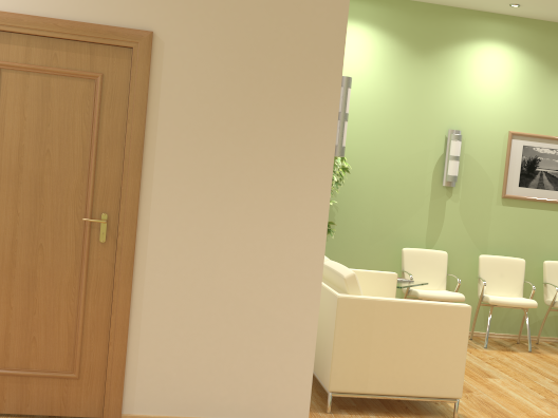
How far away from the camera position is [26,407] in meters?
5.13

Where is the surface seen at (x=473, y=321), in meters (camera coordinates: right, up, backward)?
(1.98, -1.14, -9.34)

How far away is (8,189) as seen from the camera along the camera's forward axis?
5082 mm

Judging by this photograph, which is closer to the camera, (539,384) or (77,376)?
(77,376)

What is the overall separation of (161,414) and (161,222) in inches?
41.8

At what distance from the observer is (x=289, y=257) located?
17.3 ft

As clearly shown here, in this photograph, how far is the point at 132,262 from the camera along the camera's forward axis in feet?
16.9

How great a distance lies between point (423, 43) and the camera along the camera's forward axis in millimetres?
9478

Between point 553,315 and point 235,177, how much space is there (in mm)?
5685

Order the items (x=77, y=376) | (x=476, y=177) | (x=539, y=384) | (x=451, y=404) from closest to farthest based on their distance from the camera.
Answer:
(x=77, y=376)
(x=451, y=404)
(x=539, y=384)
(x=476, y=177)

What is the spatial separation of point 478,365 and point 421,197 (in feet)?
7.23

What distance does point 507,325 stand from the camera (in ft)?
31.8

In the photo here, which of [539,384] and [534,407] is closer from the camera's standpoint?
[534,407]

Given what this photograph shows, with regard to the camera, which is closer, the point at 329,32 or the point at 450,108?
the point at 329,32

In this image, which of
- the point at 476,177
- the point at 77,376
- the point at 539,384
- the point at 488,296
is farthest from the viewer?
the point at 476,177

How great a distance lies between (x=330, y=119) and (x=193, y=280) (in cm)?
117

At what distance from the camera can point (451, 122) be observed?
31.3 feet

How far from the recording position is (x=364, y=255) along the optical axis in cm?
949

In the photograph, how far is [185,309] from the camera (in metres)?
5.20

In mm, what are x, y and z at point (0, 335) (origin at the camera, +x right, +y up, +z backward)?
(-1466, -673, -5106)

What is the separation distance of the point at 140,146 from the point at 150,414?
147 cm

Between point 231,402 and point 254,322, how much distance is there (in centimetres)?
47

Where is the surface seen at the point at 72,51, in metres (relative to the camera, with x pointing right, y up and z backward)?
(-1.07, 0.82, -5.09)
